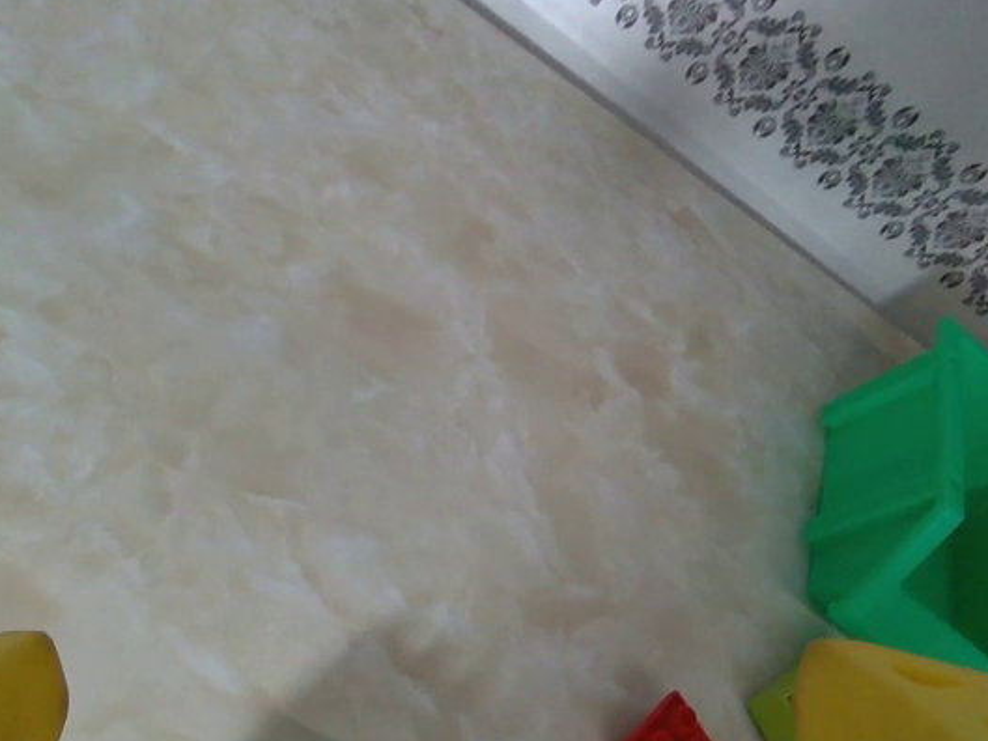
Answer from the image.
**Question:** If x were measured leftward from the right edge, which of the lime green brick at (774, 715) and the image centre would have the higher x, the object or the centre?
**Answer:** the centre

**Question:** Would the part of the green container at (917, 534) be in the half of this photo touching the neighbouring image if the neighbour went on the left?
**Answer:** no

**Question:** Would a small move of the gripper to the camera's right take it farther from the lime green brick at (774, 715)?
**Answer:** no

